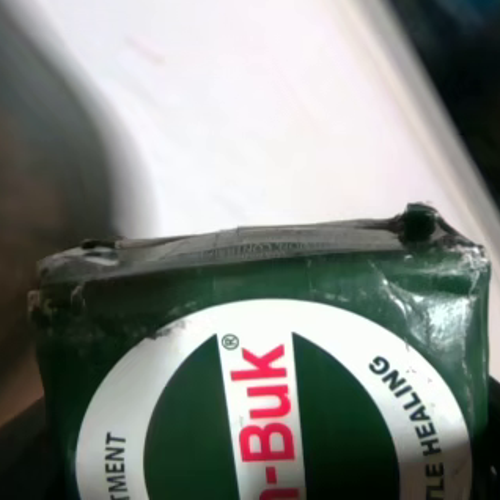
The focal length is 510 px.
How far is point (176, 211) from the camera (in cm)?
55.8
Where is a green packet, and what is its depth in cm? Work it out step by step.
Location: (263, 352)
Endpoints: (38, 352), (486, 352)
Apparent size = 486 - 38 = 448 px
Actual size ≈ 5.9 cm
Distance from the camera = focal length × actual size / apparent size = 510 × 5.9 / 448 = 6.7 cm
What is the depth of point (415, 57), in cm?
50.5
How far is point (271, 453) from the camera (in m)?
0.069
